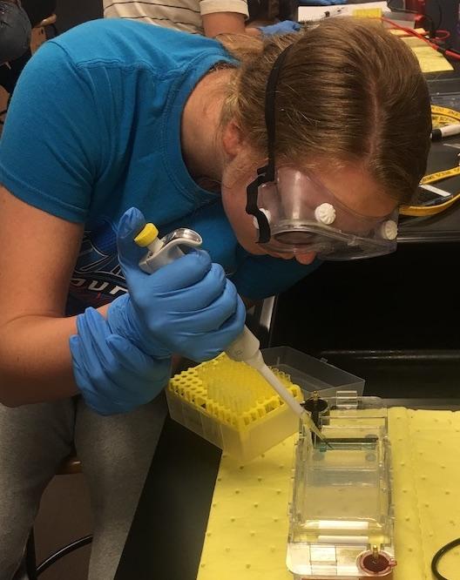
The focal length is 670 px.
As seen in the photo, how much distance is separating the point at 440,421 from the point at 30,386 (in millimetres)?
585

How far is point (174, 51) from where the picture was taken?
1017mm

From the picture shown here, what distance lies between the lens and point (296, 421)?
933mm

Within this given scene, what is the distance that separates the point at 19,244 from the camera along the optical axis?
91cm

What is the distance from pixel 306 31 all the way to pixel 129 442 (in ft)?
2.16

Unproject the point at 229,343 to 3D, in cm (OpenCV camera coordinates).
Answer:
(0, 6, 81)

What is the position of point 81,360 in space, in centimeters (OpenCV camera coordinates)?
(-19, 9, 84)

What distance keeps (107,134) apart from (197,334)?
35 cm

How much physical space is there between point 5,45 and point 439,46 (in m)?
1.46

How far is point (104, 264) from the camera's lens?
1.08 metres

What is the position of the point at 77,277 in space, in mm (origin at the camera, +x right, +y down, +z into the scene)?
(-247, -21, 1098)

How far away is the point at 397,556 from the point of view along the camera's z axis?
763mm

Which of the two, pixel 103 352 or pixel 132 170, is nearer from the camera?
pixel 103 352

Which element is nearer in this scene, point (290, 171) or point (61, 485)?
point (290, 171)

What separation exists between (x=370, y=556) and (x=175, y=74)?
0.69 m

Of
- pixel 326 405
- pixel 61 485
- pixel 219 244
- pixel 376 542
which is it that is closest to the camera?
pixel 376 542

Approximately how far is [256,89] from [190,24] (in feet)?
4.09

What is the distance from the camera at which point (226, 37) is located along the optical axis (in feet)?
3.62

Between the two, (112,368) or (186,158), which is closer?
(112,368)

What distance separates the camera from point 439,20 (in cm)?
243

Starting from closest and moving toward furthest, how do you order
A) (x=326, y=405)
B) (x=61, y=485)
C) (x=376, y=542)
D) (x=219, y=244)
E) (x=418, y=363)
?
1. (x=376, y=542)
2. (x=326, y=405)
3. (x=219, y=244)
4. (x=418, y=363)
5. (x=61, y=485)

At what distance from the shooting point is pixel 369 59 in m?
0.78

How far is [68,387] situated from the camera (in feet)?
3.15
